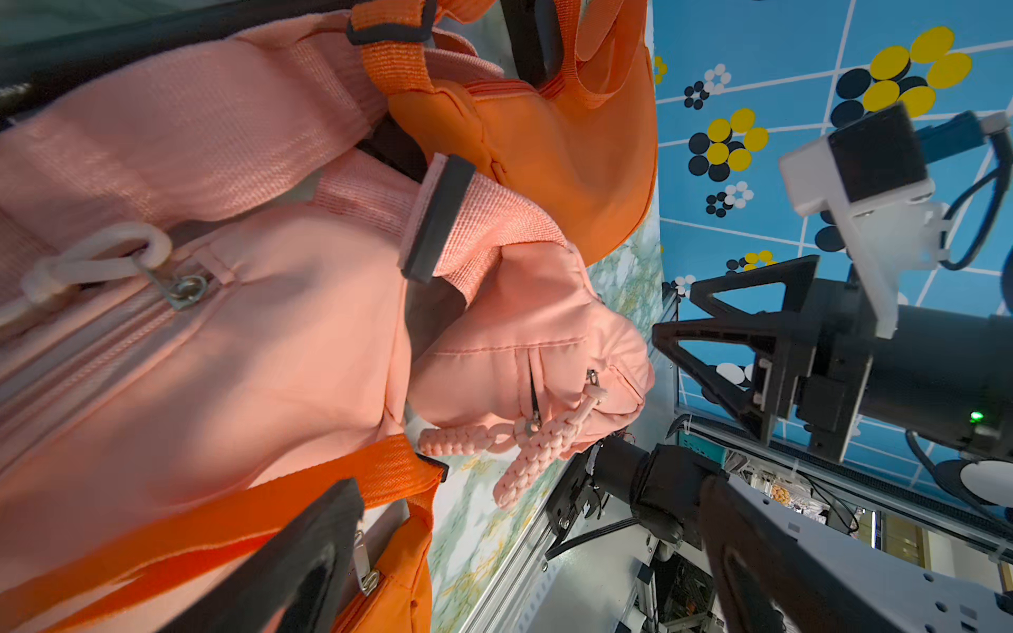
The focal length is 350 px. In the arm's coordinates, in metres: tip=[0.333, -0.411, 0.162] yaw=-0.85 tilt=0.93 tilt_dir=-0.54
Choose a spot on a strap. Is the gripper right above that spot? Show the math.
Strap: at (163, 555)
Where the gripper would land: (354, 395)
Error right in the picture ≈ -0.061 m
Error up in the picture ≈ -0.026 m
Picture right, in the arm's axes = (cos(yaw), sin(yaw)) = (cos(-0.85), sin(-0.85)) = (0.660, -0.751)
Picture up, in the arm's axes = (-sin(yaw), cos(yaw)) = (0.751, 0.660)
Move = error right * picture right + error up * picture up = -0.061 * (0.660, -0.751) + (-0.026) * (0.751, 0.660) = (-0.060, 0.029) m
Target = tip + move = (0.333, -0.411) + (-0.060, 0.029) = (0.273, -0.382) m
Distance to move = sqrt((-0.060)^2 + 0.029^2) = 0.067 m
Lined up (within 0.02 m)? 0.067 >= 0.02, so no
